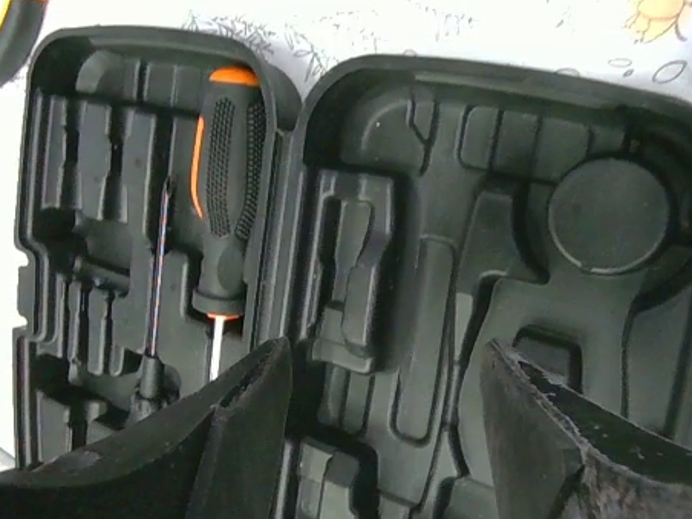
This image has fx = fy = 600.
- Pulling the thin screwdriver @ <147, 398> toward the side edge of the photo it's closest to: left or right?
= left
- Tearing strips off a print of this image starting at its bottom, which of the orange-and-black screwdriver @ <225, 167> or the thin screwdriver @ <147, 398> is torn away first?
= the thin screwdriver
- Is nudging the orange-and-black screwdriver @ <225, 167> to the left in the camera frame the way to close the gap between it and the gripper?
= no
